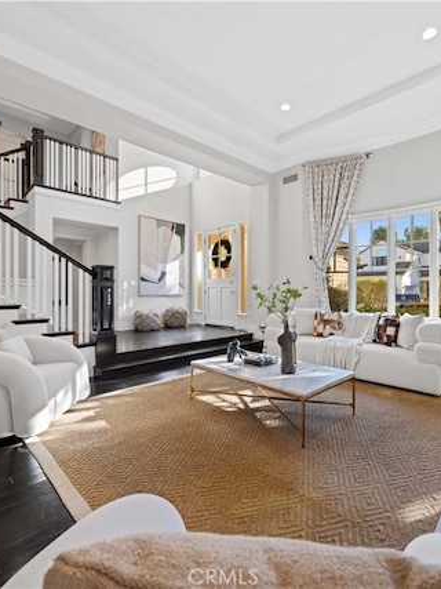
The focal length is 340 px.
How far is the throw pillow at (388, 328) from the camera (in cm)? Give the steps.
Edges: (390, 314), (384, 345)
Real size ≈ 37.6 cm
Apparent size = √((390 - 384)² + (345 - 314)²) = 32 px
Distance = focal length · real size / apparent size = 340 · 37.6 / 32 = 399.5 cm
